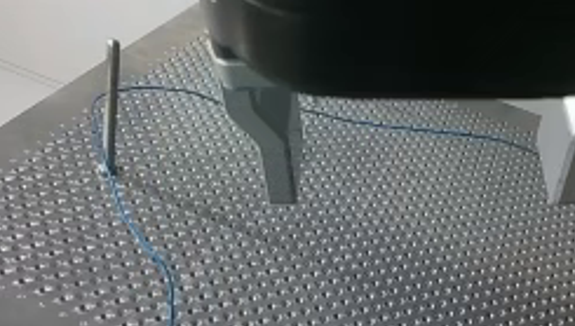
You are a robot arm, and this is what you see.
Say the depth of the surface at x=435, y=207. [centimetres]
Approx. 83.7 centimetres
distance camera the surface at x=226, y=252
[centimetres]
Approx. 72.2 centimetres
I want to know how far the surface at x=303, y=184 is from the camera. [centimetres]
Approx. 83.0 centimetres
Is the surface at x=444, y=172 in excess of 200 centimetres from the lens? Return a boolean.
False
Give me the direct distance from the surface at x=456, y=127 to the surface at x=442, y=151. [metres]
Approx. 0.074 metres
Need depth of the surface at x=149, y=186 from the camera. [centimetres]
Approx. 78.3 centimetres
